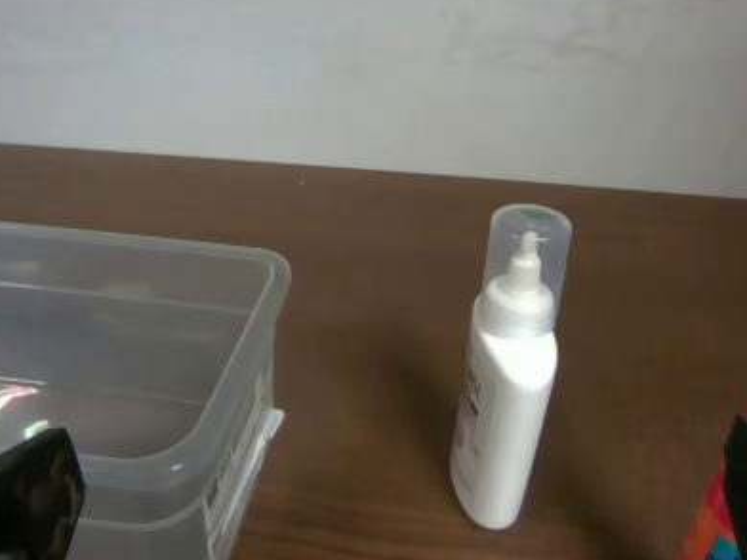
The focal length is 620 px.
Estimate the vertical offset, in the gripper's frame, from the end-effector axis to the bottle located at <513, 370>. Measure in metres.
0.072 metres down
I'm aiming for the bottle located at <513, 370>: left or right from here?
right
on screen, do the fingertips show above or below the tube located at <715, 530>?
above
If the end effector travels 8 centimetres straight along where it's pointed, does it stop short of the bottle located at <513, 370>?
yep
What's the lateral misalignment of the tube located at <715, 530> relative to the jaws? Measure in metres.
0.048 metres right
